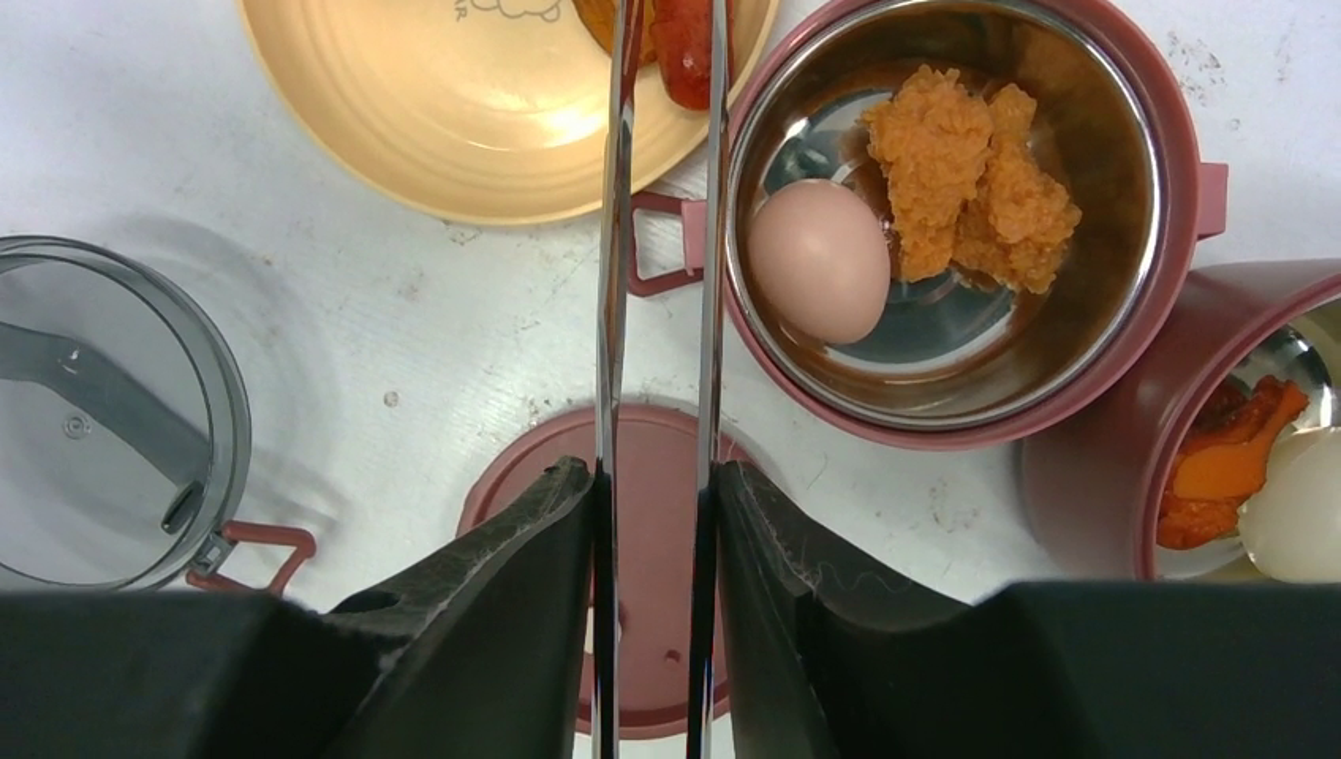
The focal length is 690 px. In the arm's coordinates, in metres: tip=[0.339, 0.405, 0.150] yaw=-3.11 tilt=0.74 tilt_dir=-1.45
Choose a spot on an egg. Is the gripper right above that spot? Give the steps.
Egg: at (816, 249)
Spot straight below the gripper: (681, 377)
Error right in the image ≈ 0.048 m
Error up in the image ≈ 0.050 m
Image right, in the arm's axes = (cos(yaw), sin(yaw)) = (cos(-3.11), sin(-3.11)) = (-1.000, -0.032)
Image up, in the arm's axes = (-sin(yaw), cos(yaw)) = (0.032, -1.000)
Move = error right * image right + error up * image up = 0.048 * (-1.000, -0.032) + 0.050 * (0.032, -1.000) = (-0.046, -0.052) m
Goal = tip + move = (0.339, 0.405) + (-0.046, -0.052) = (0.293, 0.353) m
Length of the move = sqrt((-0.046)^2 + (-0.052)^2) = 0.069 m
Lined up (within 0.02 m)? 0.069 >= 0.02, so no
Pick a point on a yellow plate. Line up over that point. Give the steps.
Yellow plate: at (449, 90)
Spot straight below the gripper: (681, 377)
Error right in the image ≈ -0.091 m
Error up in the image ≈ 0.113 m
Image right, in the arm's axes = (cos(yaw), sin(yaw)) = (cos(-3.11), sin(-3.11)) = (-1.000, -0.032)
Image up, in the arm's axes = (-sin(yaw), cos(yaw)) = (0.032, -1.000)
Move = error right * image right + error up * image up = -0.091 * (-1.000, -0.032) + 0.113 * (0.032, -1.000) = (0.095, -0.110) m
Goal = tip + move = (0.339, 0.405) + (0.095, -0.110) = (0.434, 0.295) m
Length of the move = sqrt(0.095^2 + (-0.110)^2) = 0.145 m
Lined up to begin with (within 0.02 m)? 0.145 >= 0.02, so no
